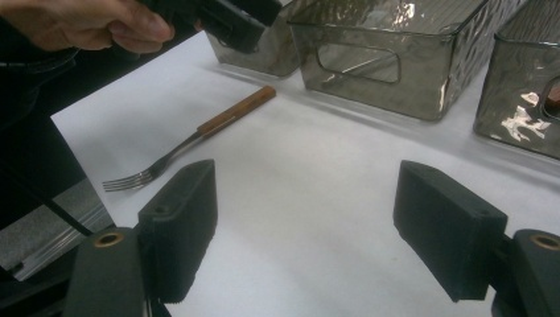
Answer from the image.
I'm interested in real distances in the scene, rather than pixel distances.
The Euclidean distance from pixel (x=476, y=275) to pixel (x=131, y=115) measures 41.3 cm.
For pixel (x=131, y=115) versus pixel (x=274, y=116), closer to the camera is pixel (x=274, y=116).
A straight line from pixel (x=423, y=93) to pixel (x=274, y=116) would be 14.3 cm long.
